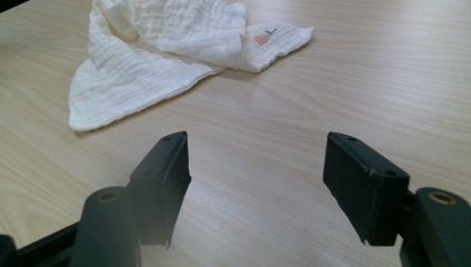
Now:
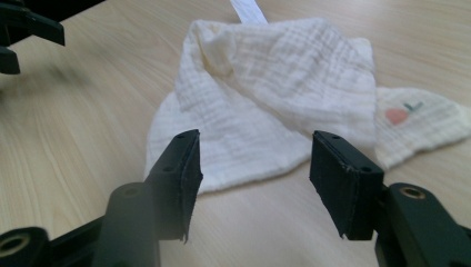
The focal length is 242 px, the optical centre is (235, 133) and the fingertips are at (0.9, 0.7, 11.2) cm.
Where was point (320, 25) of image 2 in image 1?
out of view
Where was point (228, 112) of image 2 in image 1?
[137, 60]
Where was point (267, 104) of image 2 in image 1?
[168, 50]
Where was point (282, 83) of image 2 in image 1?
[176, 31]
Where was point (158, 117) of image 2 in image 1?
[76, 77]
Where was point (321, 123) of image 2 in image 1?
[208, 48]
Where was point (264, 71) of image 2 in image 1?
[162, 27]
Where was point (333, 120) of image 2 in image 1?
[215, 44]
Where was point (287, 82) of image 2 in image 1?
[179, 29]
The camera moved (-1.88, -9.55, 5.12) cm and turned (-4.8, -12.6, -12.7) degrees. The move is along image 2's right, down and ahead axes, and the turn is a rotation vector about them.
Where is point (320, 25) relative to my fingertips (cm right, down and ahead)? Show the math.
In image 1: out of view, so can't triangulate
Depth by eye ≈ 21.0 cm
Right of the camera = (x - centre x) × depth / focal length = (320 - 235) × 21.0 / 242 = 7.4 cm
Down from the camera = (y - centre y) × depth / focal length = (25 - 133) × 21.0 / 242 = -9.4 cm
From the fingertips = (right, down, depth) - fingertips = (7.4, -9.4, 21.0) - (0.9, 0.7, 11.2) = (6.5, -10.1, 9.8) cm
Between the fingers? no
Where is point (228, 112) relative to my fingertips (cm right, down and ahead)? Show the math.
In image 1: (137, 60)
Lens distortion: small
Without the rotation = (137, 60) rotated by (4.8, 12.6, 12.7) degrees = (212, 28)
Parallax in y = 28 - 112 = -84 px
Pixels from centre = 28 - 133 = -105 px
Depth = (focal length × move down - pixels from centre × move ahead) / parallax = (242 × (-9.55) - (-105) × 5.12) / (-84) = (-2311.1 - (-537.6)) / (-84) = -1773.5 / (-84) = 21.1 cm
Right of the camera = (x - centre x) × depth / focal length = (228 - 235) × 21.1 / 242 = -0.6 cm
Down from the camera = (y - centre y) × depth / focal length = (112 - 133) × 21.1 / 242 = -1.8 cm
From the fingertips = (right, down, depth) - fingertips = (-0.6, -1.8, 21.1) - (0.9, 0.7, 11.2) = (-1.5, -2.5, 9.9) cm
Between the fingers? no
